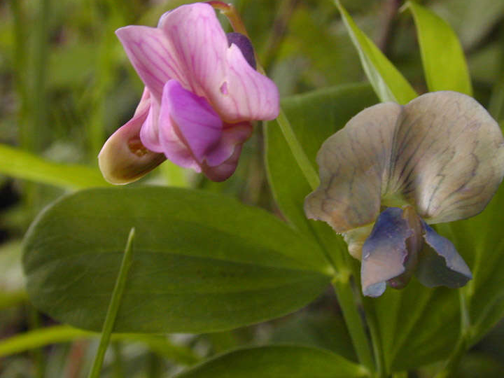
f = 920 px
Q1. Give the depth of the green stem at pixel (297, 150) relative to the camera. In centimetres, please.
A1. 8.3 cm

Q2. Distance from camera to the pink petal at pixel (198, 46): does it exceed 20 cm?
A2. No

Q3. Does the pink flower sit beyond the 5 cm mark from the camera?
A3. Yes

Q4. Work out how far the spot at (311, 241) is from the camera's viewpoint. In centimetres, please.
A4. 9.7 cm

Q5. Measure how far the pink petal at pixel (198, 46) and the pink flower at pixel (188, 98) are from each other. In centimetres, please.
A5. 0.5 cm

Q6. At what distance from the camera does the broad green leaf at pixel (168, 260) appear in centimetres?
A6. 9.2 cm

